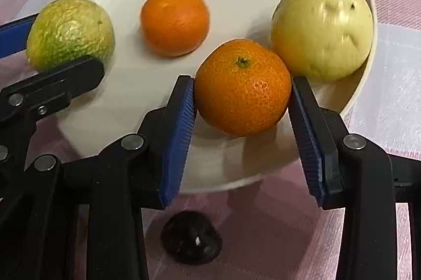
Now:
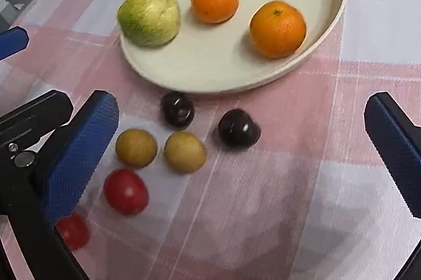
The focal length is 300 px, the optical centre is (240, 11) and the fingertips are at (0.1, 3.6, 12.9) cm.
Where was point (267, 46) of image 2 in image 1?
[228, 115]
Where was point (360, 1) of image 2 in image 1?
[384, 45]
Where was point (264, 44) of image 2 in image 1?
[224, 112]
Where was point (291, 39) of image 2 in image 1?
[269, 109]
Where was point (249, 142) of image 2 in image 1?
[205, 260]
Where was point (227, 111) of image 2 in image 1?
[174, 214]
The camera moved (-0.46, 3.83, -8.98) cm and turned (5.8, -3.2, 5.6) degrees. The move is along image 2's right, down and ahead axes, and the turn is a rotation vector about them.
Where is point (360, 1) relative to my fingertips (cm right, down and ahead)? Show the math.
Match in image 1: (384, 45)
Lens distortion: large, but it mostly cancels out here
With the camera's turn undone = (384, 45) rotated by (-5.8, 3.2, -5.6) degrees = (412, 62)
Disparity in y = 62 - 1 = 61 px
Pixels from centre = 62 - 11 = 51 px
Depth = (focal length * move down - pixels from centre * move ahead) / disparity = (300 * 3.83 - 51 * (-8.98)) / 61 = (1149 - (-457.98)) / 61 = 1606.98 / 61 = 26.3 cm
Right of the camera: about 11.1 cm
Down from the camera: about -0.9 cm
Offset = (right, down, depth) - fingertips = (11.1, -0.9, 26.3) - (0.1, 3.6, 12.9) = (11.0, -4.5, 13.4) cm
If I closed now, would that point be between the fingertips? no
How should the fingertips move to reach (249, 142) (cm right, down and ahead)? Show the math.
Match in image 1: (205, 260)
Lens distortion: too large to triangulate
Depth by eye: about 17.9 cm
Right of the camera: about 0.6 cm
Down from the camera: about 8.4 cm
Offset = (right, down, depth) - fingertips = (0.6, 8.4, 17.9) - (0.1, 3.6, 12.9) = (0.5, 4.8, 5.0) cm
If I closed now, would that point be between the fingertips? no
